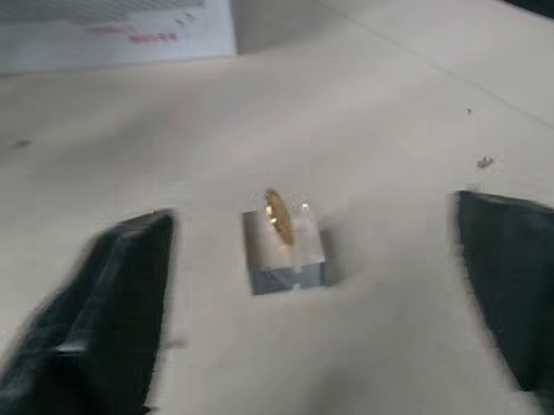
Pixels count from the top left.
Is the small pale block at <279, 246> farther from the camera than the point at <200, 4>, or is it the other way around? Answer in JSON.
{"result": "point at <200, 4>"}

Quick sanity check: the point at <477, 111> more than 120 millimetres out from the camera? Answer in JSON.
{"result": true}

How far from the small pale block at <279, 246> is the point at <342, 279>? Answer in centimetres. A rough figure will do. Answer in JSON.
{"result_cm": 3}

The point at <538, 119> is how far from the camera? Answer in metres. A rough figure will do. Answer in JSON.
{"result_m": 0.24}

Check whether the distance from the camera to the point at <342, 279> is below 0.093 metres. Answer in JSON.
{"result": false}

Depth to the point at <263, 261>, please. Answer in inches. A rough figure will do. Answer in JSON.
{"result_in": 7}

